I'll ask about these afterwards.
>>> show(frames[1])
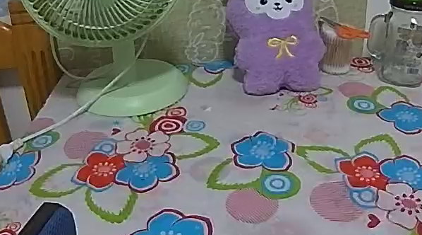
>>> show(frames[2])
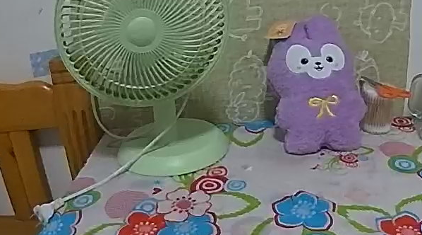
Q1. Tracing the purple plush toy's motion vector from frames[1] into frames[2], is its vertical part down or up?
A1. down

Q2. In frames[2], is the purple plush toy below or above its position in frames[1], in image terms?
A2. below

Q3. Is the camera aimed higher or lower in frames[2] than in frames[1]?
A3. higher

